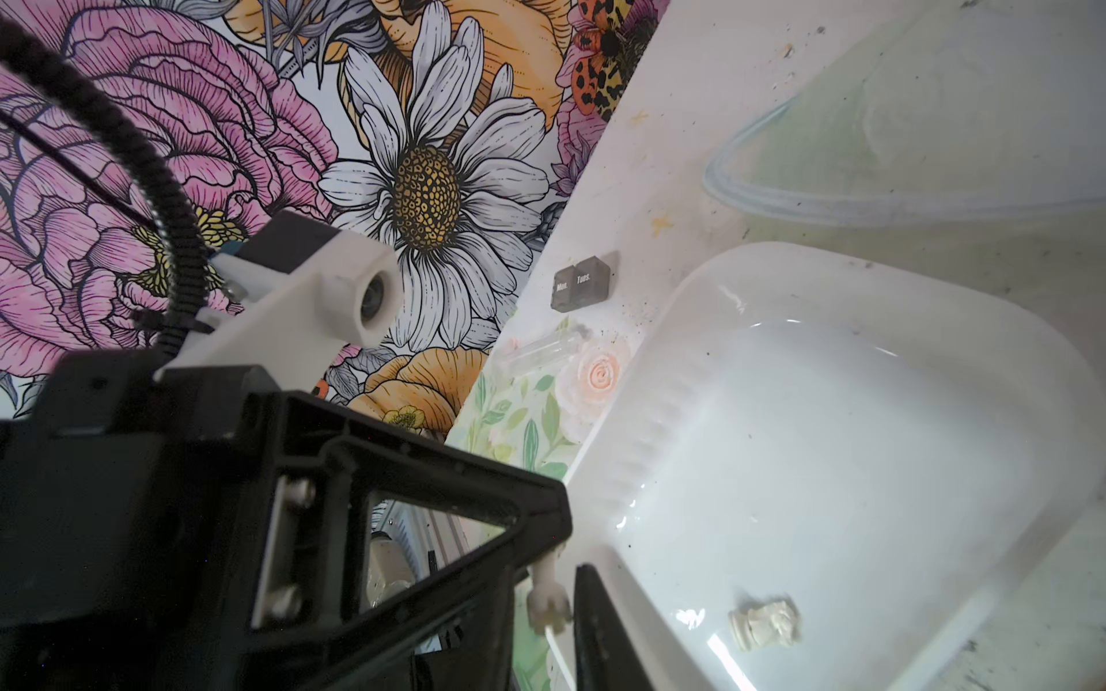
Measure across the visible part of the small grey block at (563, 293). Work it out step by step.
True size ≈ 4.2 cm
Edges: (562, 311), (565, 268)
Size in pixels = sqrt((565 - 562)^2 + (311 - 268)^2) = 43 px
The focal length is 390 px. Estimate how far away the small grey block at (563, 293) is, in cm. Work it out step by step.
Distance from the camera = focal length * true size / size in pixels = 390 * 4.2 / 43 = 38.1 cm
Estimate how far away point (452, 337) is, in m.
0.535
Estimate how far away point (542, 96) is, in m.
0.454
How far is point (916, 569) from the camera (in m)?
0.170
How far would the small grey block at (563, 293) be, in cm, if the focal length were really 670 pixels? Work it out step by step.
Distance from the camera = focal length * true size / size in pixels = 670 * 4.2 / 43 = 65.4 cm
